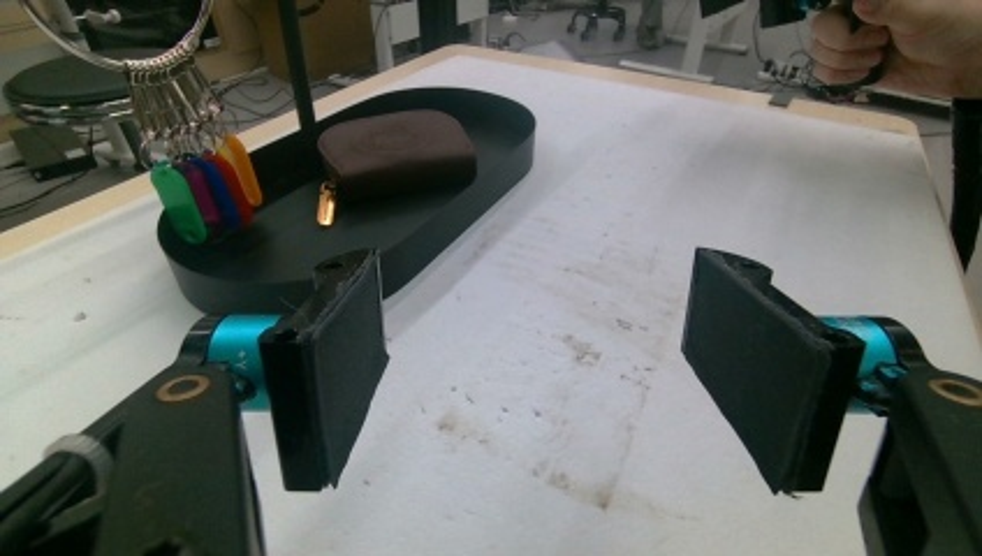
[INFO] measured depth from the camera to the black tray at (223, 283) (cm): 23.9
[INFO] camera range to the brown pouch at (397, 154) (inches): 13.9
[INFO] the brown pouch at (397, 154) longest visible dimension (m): 0.105
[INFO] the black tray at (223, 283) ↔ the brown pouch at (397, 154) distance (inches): 6.2
